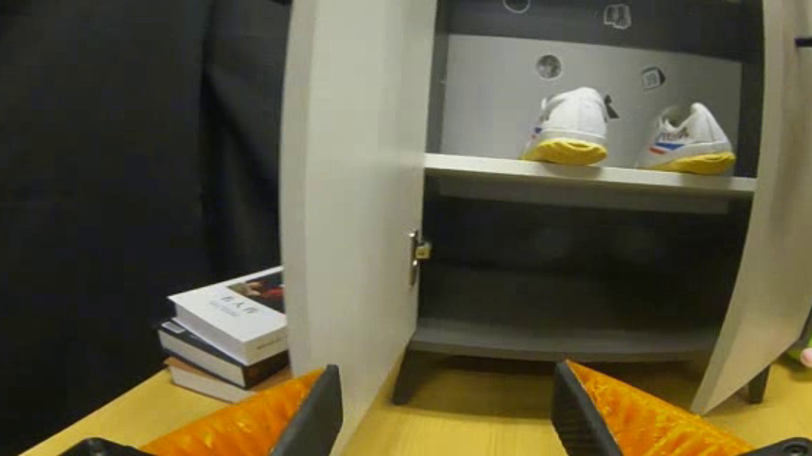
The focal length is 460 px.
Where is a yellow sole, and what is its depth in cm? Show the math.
Position in the image: (563, 150)
Endpoints: (530, 148), (607, 155)
Span in the image = sqrt((607 - 530)**2 + (155 - 148)**2) = 77 px
Real span ~ 7.0 cm
Distance = focal length * real span / span in the image = 460 * 7.0 / 77 = 41.8 cm
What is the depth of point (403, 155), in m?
0.371
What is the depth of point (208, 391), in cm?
44.3
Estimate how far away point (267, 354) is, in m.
0.471
